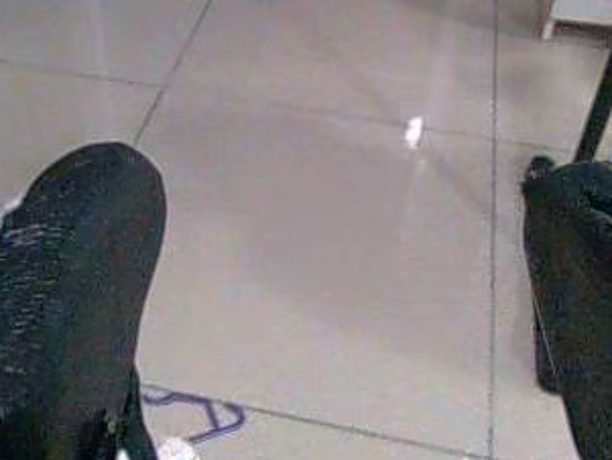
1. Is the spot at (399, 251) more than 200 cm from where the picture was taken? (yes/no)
no
